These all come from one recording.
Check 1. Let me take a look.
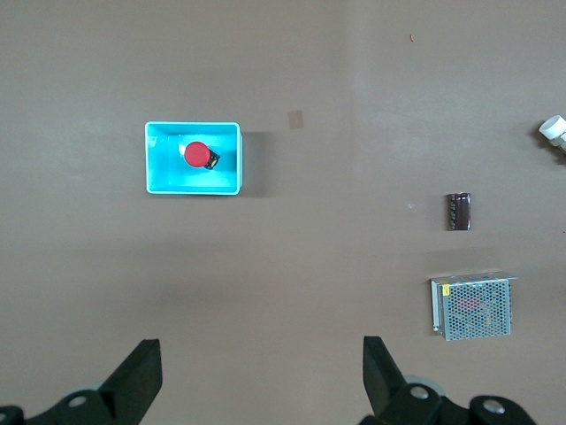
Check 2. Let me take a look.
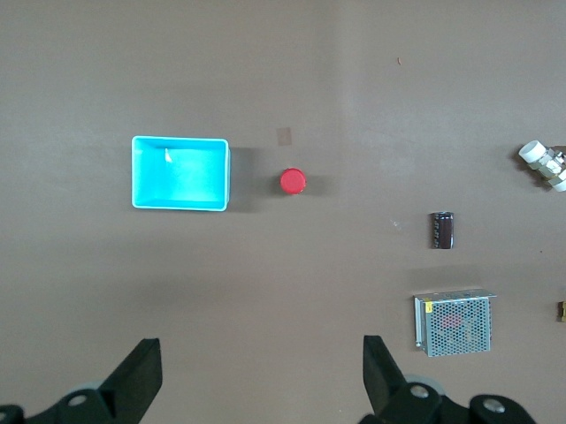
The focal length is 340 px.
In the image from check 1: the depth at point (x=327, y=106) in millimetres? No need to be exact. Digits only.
575
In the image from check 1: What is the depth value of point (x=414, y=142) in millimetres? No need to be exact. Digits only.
577
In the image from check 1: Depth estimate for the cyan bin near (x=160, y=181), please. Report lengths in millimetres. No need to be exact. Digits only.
559
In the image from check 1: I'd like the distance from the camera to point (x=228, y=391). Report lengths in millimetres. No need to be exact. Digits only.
637
